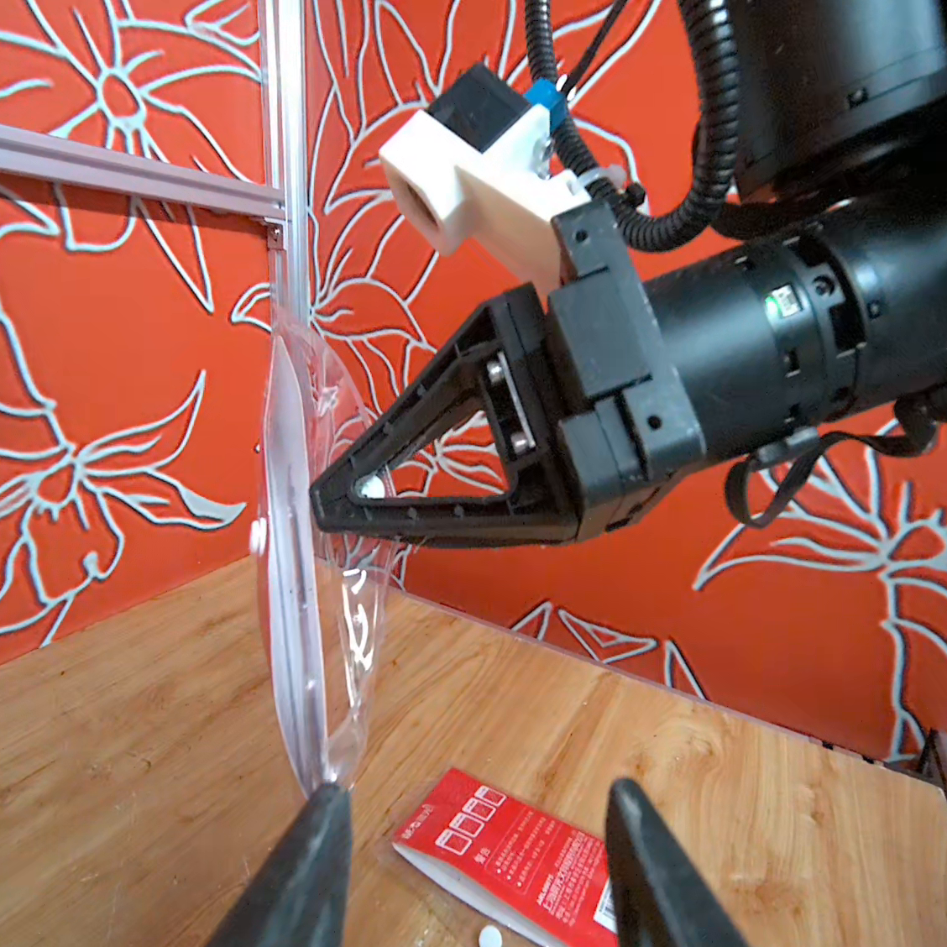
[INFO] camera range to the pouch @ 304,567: 16.4 cm
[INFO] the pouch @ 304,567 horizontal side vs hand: left
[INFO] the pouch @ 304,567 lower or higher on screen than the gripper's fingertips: higher
